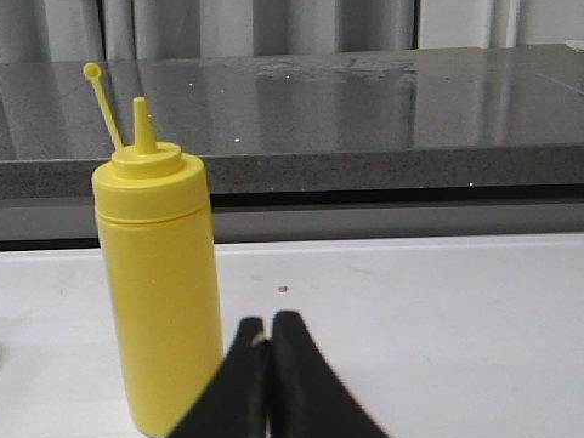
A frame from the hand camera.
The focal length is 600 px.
Guess how far the spot at pixel <446, 330> is from the lens. (in millimetres) Just the number.
Answer: 461
Guess how far the spot at pixel <432, 11> is from the lens. (in millimetres) Just the number.
Answer: 1084
From where the camera stands, is the spot at pixel <336, 219> or the spot at pixel <169, 55> closer?
Answer: spot at pixel <336, 219>
